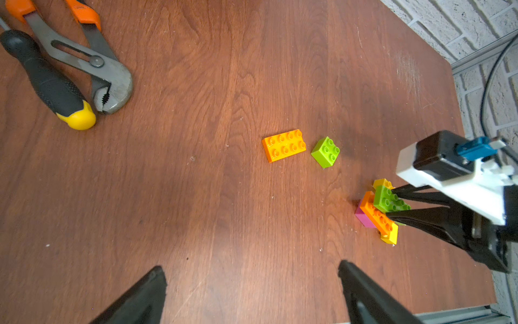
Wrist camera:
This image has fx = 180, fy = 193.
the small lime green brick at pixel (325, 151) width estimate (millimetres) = 42
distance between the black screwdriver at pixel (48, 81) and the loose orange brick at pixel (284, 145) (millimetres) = 244
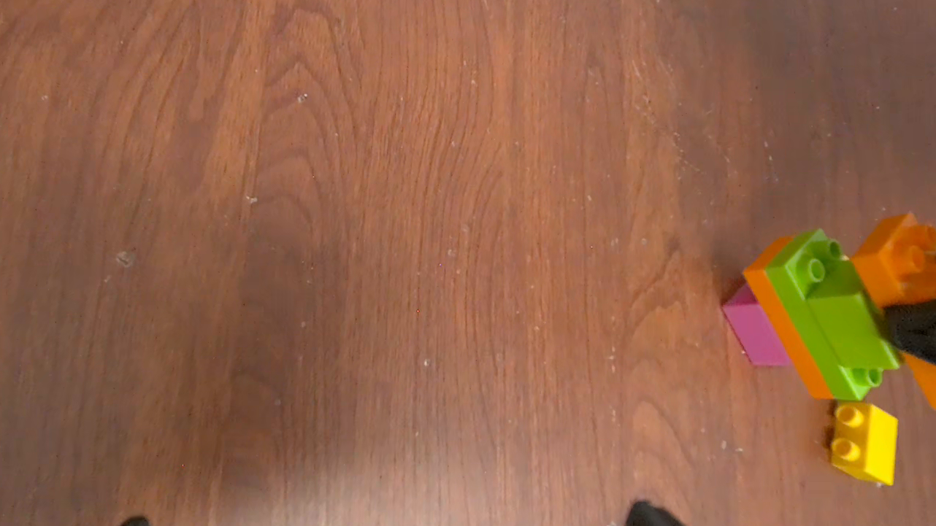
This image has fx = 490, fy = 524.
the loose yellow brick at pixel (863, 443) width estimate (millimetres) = 33
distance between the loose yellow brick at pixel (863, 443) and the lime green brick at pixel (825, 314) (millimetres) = 79
